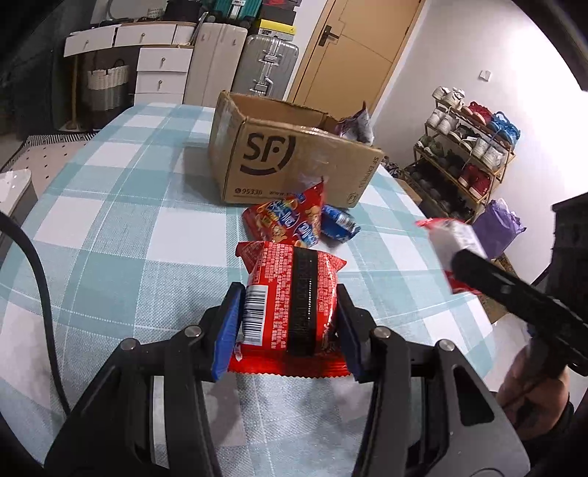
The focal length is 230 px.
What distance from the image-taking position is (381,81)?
2100 mm

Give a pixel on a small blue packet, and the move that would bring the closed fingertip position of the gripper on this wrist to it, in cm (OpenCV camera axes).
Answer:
[339,222], offset (6.9, -4.7, 16.7)

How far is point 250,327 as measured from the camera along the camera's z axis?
93 millimetres

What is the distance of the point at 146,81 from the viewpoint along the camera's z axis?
115.1 cm

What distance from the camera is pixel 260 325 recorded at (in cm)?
9.3

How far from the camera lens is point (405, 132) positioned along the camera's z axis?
2.137 m

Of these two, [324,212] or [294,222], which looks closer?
[294,222]

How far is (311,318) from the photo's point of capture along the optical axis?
95 mm

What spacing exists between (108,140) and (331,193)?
45.1cm

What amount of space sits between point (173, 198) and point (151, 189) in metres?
0.040

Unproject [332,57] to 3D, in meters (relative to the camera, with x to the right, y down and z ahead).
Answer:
(0.461, -1.809, 1.816)

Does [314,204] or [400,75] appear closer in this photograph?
[314,204]

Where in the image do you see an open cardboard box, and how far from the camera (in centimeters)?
(294, 161), 28.5 centimeters

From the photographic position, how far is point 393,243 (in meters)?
0.356

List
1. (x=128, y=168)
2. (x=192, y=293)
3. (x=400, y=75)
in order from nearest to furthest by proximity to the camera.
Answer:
(x=192, y=293) < (x=128, y=168) < (x=400, y=75)

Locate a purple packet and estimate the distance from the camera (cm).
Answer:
(356, 126), 29.8 cm

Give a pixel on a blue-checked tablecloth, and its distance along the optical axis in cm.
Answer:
[110, 219], 21.0 cm

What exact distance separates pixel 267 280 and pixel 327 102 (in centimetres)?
259.9

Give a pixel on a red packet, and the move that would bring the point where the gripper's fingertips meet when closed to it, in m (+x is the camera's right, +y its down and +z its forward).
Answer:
[294,293], offset (0.003, -0.006, -0.028)

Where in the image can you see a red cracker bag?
(290, 219)

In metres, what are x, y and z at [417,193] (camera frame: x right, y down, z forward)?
(1.141, -0.336, 1.750)

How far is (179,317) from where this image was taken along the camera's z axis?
0.170 meters

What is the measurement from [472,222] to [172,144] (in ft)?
6.335
